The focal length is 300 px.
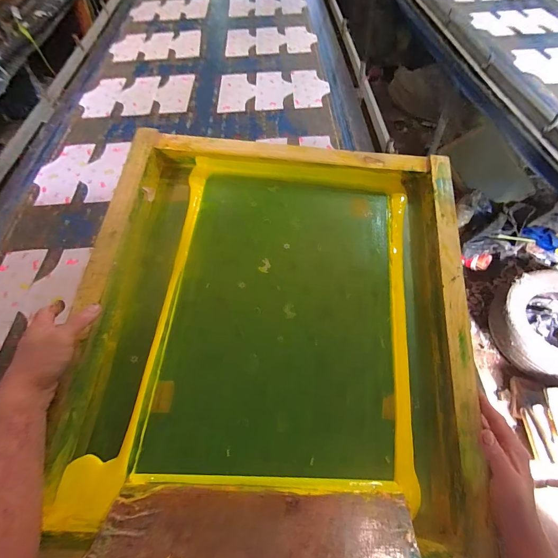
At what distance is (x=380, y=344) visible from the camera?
0.490 metres

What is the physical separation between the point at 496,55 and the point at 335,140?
2.965ft

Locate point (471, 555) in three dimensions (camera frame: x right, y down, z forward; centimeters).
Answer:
(24.4, 35.2, 33.0)

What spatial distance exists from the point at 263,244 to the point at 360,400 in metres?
0.333

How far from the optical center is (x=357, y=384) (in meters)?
0.462

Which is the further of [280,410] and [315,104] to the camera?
[315,104]

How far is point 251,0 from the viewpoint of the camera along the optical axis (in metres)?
2.082

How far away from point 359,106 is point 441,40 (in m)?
0.976

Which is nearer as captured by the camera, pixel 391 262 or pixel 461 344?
pixel 461 344

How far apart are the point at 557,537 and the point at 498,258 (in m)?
1.416

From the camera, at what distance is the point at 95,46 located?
1803 mm

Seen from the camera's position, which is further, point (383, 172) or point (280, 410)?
point (383, 172)

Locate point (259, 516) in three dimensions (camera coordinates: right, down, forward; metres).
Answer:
(-0.023, 0.306, 0.361)

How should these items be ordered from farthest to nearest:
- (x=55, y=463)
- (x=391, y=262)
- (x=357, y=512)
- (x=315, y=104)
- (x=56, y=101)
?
(x=56, y=101)
(x=315, y=104)
(x=391, y=262)
(x=55, y=463)
(x=357, y=512)

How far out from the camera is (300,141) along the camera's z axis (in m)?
1.107

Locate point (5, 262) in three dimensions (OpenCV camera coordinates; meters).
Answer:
(-0.743, -0.037, 0.891)

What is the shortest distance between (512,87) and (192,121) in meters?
1.315

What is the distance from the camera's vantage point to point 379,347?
0.488 meters

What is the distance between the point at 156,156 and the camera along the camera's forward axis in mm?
643

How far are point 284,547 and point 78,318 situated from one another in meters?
0.397

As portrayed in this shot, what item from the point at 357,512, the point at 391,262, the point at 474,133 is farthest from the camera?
the point at 474,133

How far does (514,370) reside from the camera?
1.374m

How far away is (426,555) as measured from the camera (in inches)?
13.32
